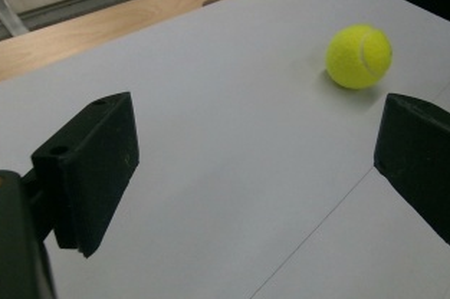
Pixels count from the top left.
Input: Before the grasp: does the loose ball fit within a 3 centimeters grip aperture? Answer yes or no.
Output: No.
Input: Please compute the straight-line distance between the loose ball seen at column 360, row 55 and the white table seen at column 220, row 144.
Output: 16.3 centimeters.
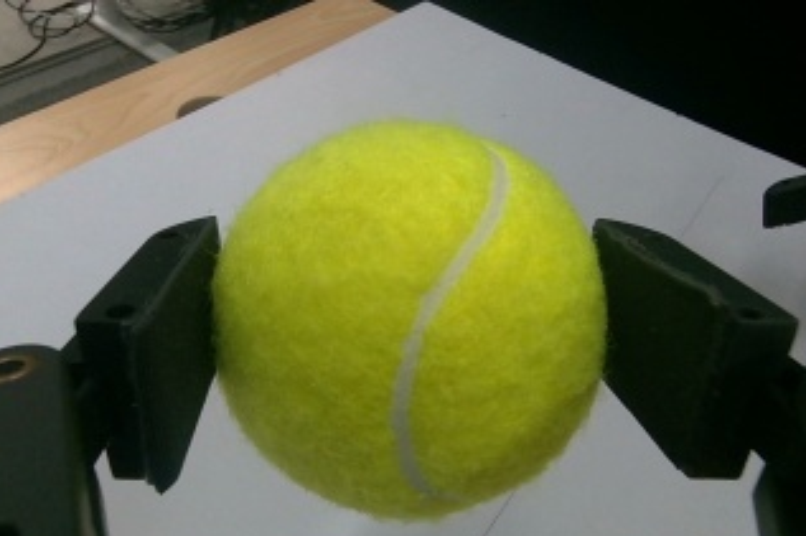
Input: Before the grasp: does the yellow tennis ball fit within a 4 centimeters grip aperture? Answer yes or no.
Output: No.
